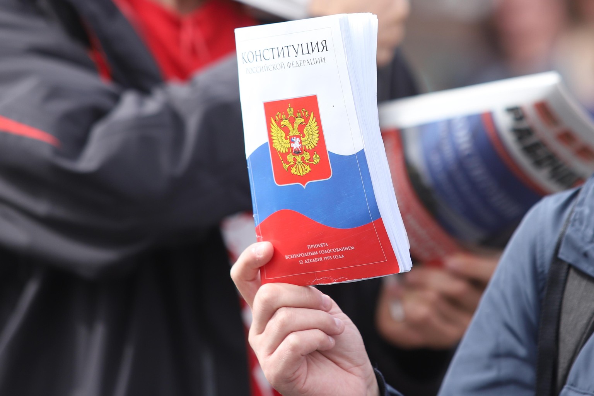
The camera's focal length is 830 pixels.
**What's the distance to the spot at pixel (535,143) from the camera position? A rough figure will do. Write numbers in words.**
Sixty-one centimetres.

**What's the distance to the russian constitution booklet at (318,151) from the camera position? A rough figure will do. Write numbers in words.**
Forty-four centimetres.

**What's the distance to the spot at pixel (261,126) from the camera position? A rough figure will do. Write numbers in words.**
Forty-five centimetres.

